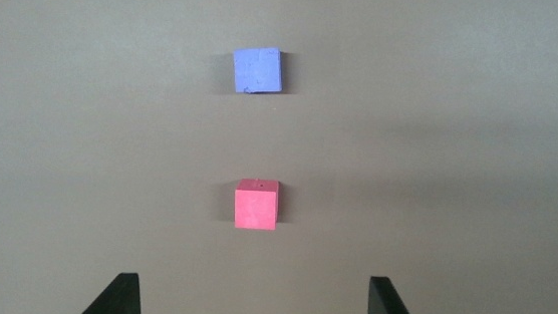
What's the along-axis gap between the gripper tips and the pinkish-red cube at (255,204)? Give it in cm. No need to be exact.
40 centimeters
How far in front of the tool tip does the purple-blue cube at (257,70) sit along the approach axis, ignoring sideways offset? Give it in cm. No need to be exact.
38 centimeters
I'm the arm. In my wrist camera, how far is the purple-blue cube at (257,70) above or below where I'm pointing? Give it in cm. No need to be exact.
up by 14 centimeters
